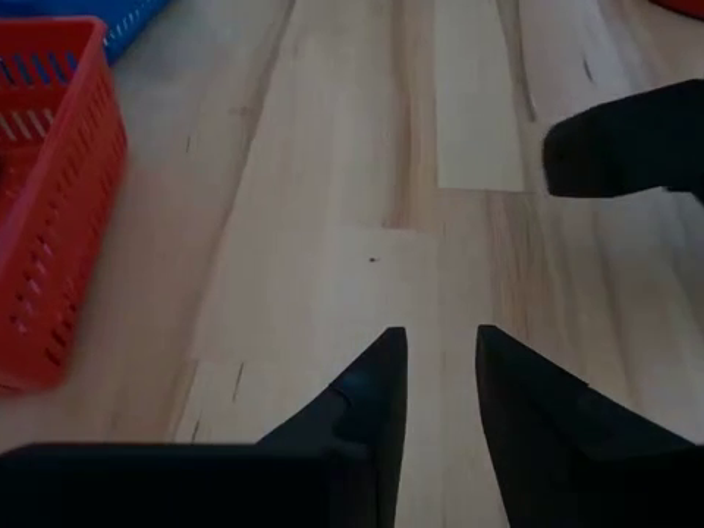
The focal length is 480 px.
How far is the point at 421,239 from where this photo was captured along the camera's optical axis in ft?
0.67

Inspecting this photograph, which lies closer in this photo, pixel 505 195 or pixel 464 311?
pixel 464 311

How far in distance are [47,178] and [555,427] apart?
0.556 feet

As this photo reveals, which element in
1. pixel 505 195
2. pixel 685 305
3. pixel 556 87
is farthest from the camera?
pixel 556 87

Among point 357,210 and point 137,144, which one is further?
point 137,144

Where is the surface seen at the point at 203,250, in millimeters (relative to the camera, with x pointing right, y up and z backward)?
(-62, 6, -206)

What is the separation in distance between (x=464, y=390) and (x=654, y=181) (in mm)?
91

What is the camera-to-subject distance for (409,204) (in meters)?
0.22

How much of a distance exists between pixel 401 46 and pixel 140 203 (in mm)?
175

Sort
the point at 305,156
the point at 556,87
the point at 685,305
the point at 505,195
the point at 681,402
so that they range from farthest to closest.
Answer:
the point at 556,87 > the point at 305,156 > the point at 505,195 > the point at 685,305 > the point at 681,402

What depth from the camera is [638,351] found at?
16.9 cm

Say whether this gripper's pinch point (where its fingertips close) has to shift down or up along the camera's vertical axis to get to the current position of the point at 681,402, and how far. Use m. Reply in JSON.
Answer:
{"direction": "down", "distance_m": 0.030}

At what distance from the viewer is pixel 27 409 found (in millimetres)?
171

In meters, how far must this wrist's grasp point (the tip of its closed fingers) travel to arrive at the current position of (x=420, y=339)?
0.07

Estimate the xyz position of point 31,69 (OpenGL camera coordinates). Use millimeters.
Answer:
(-136, 83, -215)

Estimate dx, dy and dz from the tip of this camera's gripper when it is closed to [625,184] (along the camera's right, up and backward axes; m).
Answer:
(0.058, 0.042, -0.022)

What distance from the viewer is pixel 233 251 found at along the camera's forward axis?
206mm

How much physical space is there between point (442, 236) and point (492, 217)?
2.6 centimetres

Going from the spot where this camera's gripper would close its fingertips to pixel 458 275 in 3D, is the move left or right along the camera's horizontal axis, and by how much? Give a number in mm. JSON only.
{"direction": "right", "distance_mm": 23}

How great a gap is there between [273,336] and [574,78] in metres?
0.22

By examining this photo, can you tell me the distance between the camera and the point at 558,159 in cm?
15.6

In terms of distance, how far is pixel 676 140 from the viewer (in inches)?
5.02

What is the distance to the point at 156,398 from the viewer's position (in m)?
0.17

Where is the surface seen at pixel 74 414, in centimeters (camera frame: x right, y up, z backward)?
(-9.4, -5.1, -16.9)

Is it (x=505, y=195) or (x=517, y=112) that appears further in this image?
(x=517, y=112)

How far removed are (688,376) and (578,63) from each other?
196mm

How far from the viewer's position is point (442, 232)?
206 millimetres
